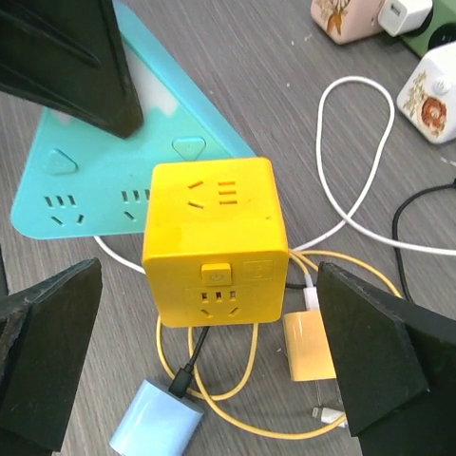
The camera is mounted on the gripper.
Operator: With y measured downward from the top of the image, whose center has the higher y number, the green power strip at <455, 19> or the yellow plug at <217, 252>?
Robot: the yellow plug
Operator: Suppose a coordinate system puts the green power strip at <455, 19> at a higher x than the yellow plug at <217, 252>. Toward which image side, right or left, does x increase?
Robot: right
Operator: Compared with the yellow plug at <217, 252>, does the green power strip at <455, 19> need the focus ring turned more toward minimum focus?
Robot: no
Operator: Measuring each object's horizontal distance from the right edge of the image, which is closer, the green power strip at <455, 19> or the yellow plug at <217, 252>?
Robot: the green power strip
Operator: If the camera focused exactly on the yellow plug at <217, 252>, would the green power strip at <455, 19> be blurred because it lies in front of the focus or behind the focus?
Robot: behind the focus
